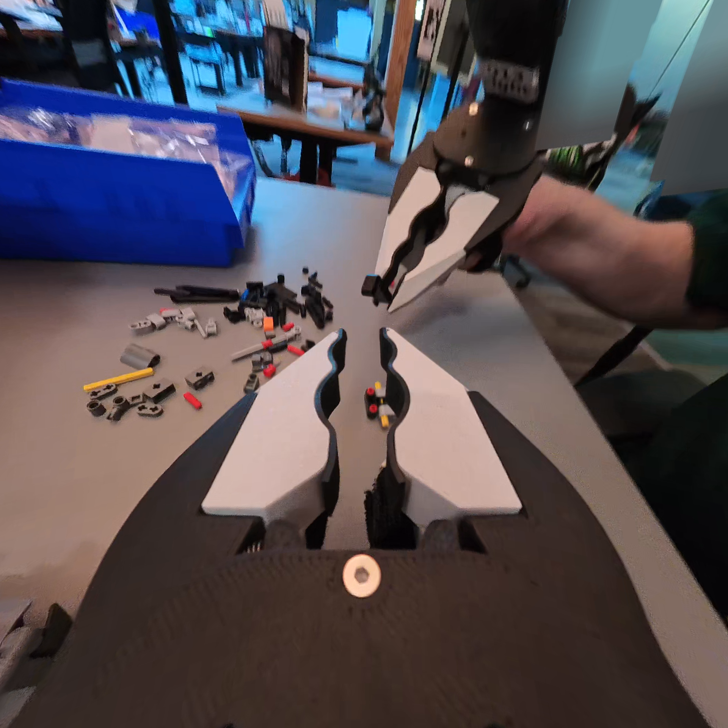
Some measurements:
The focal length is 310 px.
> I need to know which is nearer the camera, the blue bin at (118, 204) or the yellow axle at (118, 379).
the yellow axle
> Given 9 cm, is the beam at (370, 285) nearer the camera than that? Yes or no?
no
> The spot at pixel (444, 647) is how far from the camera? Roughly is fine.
4 cm
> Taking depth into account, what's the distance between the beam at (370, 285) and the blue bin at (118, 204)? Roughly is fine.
24 cm
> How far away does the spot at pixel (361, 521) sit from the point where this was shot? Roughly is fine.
18 cm
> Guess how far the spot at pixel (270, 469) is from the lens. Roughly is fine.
7 cm
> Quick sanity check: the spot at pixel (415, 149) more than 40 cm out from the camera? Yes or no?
no
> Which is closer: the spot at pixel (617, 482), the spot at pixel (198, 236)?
the spot at pixel (617, 482)
